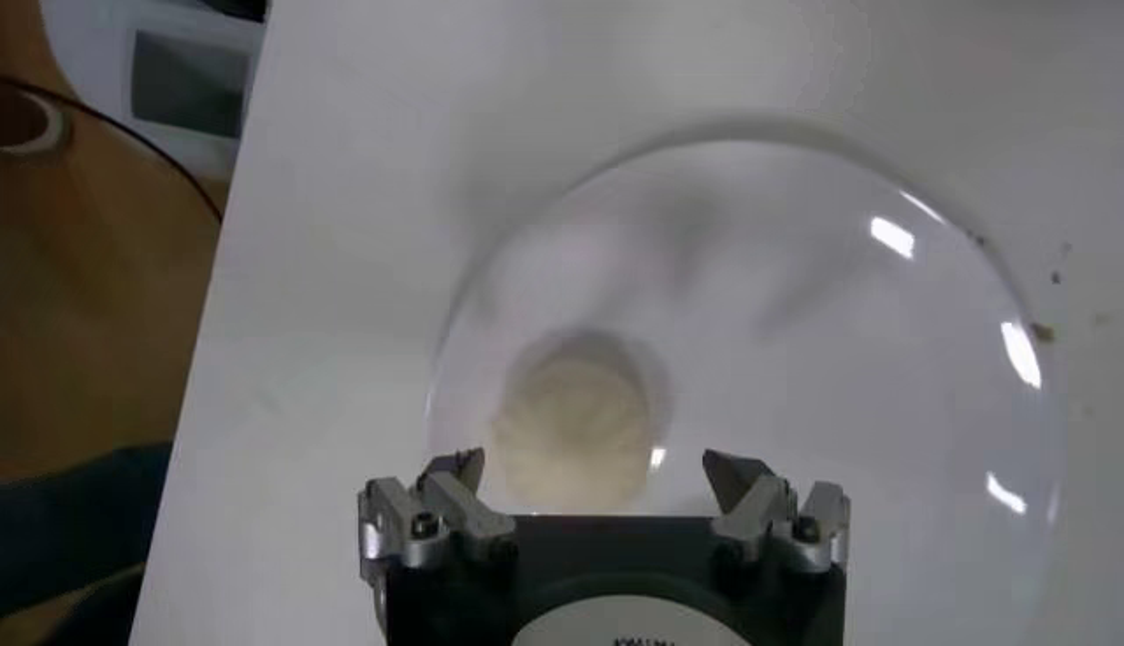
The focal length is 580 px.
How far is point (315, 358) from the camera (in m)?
0.32
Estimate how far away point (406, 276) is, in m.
0.31
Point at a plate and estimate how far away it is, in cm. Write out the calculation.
Pixel: (810, 313)
Endpoints: (505, 242), (1058, 497)
Apparent span = √((1058 - 505)² + (497 - 242)²) = 609 px
Actual span ≈ 31.7 cm
Distance = focal length × actual span / apparent span = 580 × 31.7 / 609 = 30.2 cm
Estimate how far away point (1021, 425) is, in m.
0.30
